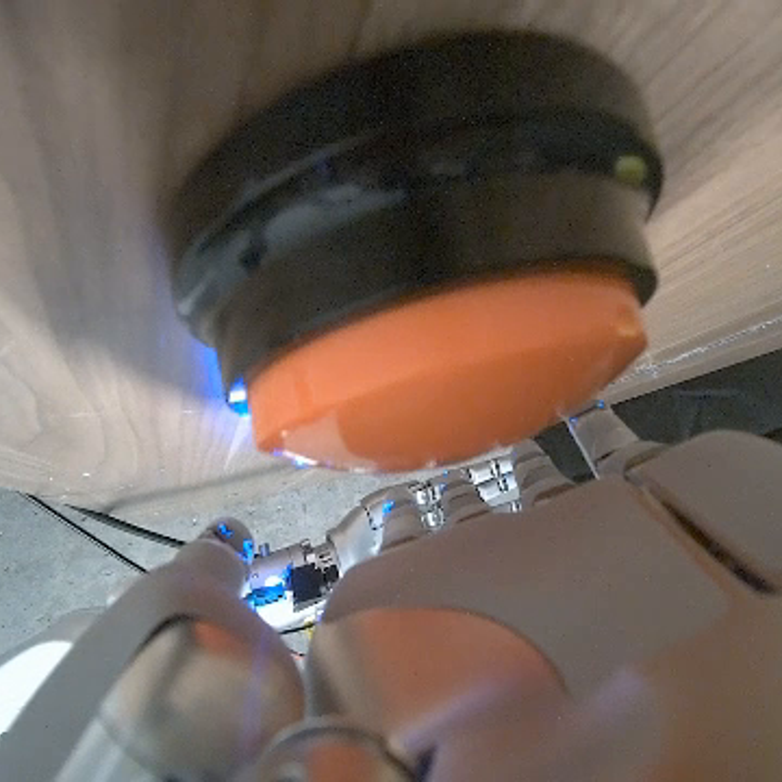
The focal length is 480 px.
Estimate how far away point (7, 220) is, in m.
0.07
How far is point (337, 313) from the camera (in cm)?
6.1
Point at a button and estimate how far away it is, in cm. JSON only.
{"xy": [429, 357], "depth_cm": 6.1}
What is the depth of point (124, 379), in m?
0.14
